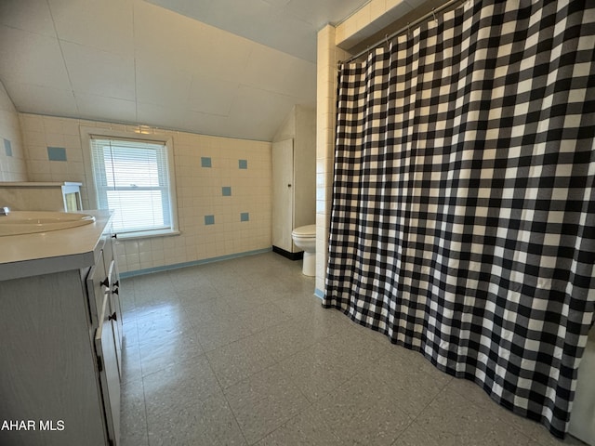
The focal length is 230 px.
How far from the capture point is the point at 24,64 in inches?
65.6

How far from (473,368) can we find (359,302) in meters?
0.69

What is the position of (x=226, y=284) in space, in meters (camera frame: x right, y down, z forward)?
(-0.72, 0.62, 2.31)

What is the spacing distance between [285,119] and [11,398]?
2.95 meters

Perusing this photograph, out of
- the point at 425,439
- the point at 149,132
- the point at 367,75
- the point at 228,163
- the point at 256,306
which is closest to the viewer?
the point at 425,439

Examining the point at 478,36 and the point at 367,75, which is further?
the point at 367,75

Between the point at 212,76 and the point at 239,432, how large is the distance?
2.58 meters

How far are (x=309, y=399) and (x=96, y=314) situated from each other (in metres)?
0.95

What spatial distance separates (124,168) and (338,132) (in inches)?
88.1

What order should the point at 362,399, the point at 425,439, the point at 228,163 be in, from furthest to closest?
1. the point at 228,163
2. the point at 362,399
3. the point at 425,439

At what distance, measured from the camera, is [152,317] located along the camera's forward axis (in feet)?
5.73

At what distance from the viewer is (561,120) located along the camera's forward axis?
0.86 m

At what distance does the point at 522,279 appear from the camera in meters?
0.96

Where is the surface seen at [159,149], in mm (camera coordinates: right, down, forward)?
(-1539, -824, 2561)

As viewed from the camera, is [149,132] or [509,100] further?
[149,132]

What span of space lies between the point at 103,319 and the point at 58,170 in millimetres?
2152

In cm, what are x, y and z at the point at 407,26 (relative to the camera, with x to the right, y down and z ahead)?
(63, -112, 130)

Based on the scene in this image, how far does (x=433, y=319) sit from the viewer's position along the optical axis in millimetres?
1276

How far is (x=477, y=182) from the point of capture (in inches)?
42.6

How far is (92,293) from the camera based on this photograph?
0.66 metres

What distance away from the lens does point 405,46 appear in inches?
52.4

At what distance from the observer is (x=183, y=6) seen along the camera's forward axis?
152 centimetres
